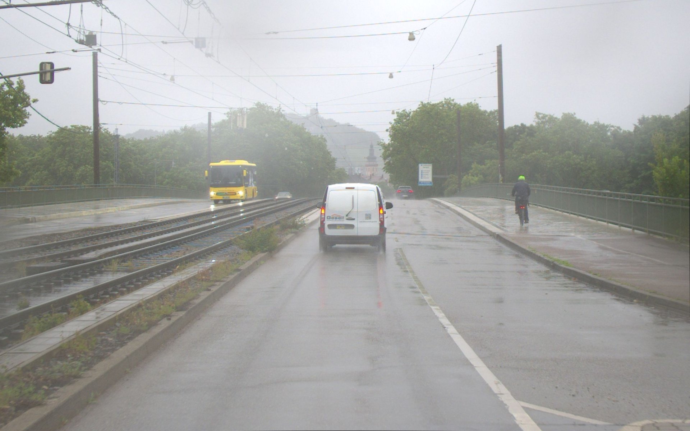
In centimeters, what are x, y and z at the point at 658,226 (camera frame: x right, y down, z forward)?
(979, 46, 3812)

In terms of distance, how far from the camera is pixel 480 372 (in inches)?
412

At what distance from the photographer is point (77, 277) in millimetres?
21554

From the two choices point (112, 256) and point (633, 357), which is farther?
point (112, 256)

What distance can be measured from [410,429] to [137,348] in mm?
3967

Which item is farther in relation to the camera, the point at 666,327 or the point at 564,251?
the point at 564,251

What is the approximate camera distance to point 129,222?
46.0 m

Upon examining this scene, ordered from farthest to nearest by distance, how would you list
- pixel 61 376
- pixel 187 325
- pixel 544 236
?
pixel 544 236 > pixel 187 325 > pixel 61 376

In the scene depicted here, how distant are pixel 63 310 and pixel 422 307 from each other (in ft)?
17.5

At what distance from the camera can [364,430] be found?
26.6 ft

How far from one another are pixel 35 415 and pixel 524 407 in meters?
3.48

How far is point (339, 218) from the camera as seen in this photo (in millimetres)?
31046

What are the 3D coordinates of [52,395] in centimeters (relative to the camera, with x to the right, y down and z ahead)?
(-199, 126, 845)

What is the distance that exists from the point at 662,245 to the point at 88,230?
18082 millimetres

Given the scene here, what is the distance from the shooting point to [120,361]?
10430mm

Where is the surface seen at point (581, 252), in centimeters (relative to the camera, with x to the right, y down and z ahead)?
(564, 96, 2911)

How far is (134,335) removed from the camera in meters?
12.1

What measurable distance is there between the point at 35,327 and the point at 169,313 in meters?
1.50

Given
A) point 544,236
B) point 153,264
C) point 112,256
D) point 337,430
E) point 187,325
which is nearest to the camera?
point 337,430

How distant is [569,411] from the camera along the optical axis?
29.3 feet

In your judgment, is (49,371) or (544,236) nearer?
(49,371)

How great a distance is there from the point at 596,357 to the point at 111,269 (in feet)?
46.3

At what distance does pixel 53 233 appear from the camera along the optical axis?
3649cm
